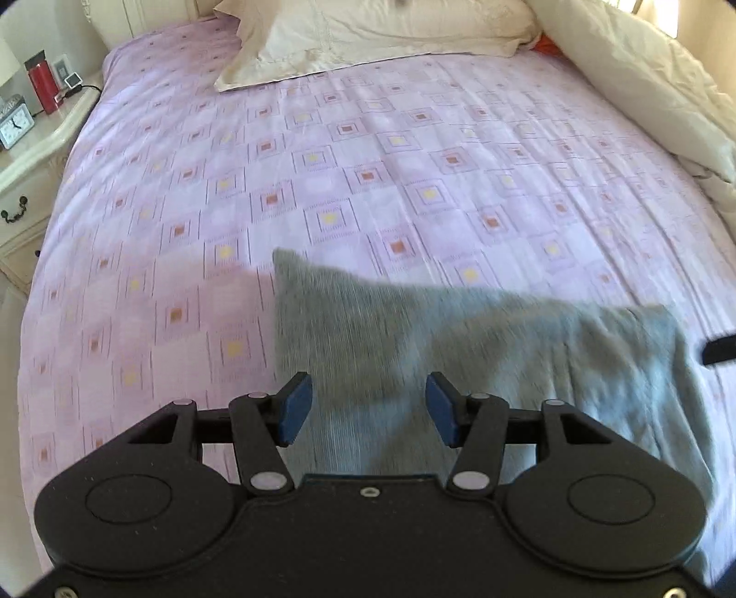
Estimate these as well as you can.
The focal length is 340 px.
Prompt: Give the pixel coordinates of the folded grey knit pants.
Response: (460, 349)

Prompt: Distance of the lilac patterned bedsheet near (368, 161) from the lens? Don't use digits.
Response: twenty-nine centimetres

